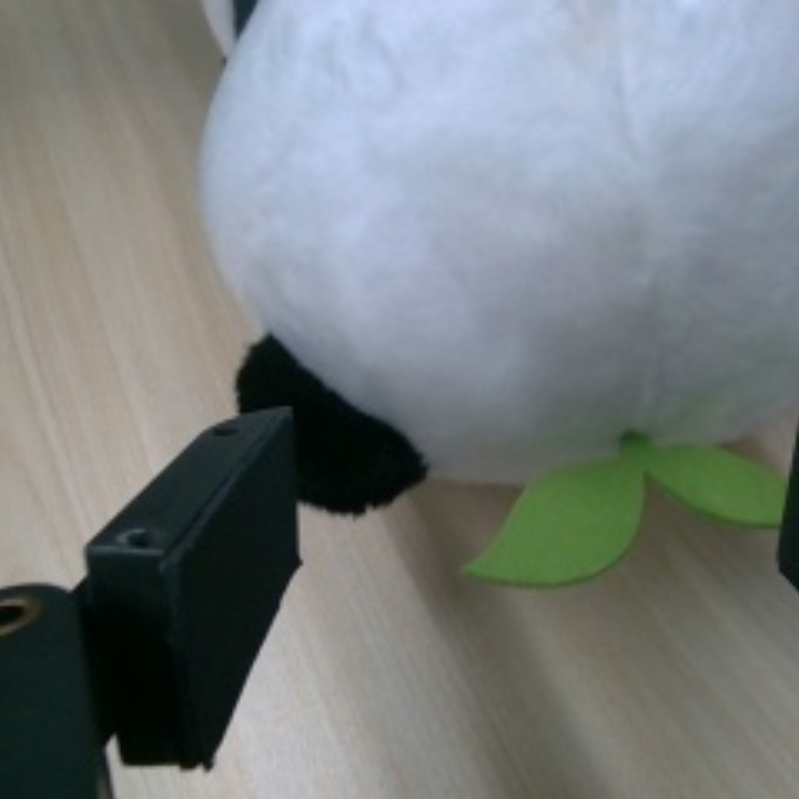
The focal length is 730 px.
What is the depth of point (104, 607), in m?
0.066
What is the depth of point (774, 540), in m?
0.168
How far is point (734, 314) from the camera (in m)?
0.116
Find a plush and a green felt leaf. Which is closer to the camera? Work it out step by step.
Plush: pixel (570, 231), depth ≈ 10.6 cm
Green felt leaf: pixel (574, 517), depth ≈ 12.9 cm
Comparison: 10.6 < 12.9
Answer: plush
